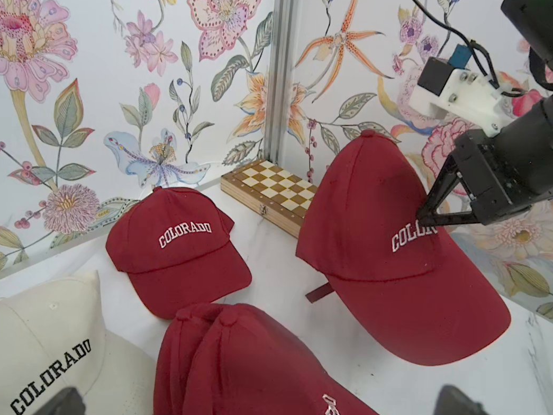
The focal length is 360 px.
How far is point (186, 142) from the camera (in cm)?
72.7
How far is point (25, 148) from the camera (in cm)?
52.1
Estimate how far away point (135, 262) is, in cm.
51.0
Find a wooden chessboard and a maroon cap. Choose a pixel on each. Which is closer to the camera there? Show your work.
Wooden chessboard: at (260, 184), depth ≈ 70.0 cm
Maroon cap: at (408, 283), depth ≈ 34.5 cm
Compare the depths: 34.5 < 70.0
Answer: maroon cap
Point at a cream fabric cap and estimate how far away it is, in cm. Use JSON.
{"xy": [34, 345], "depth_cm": 33.6}
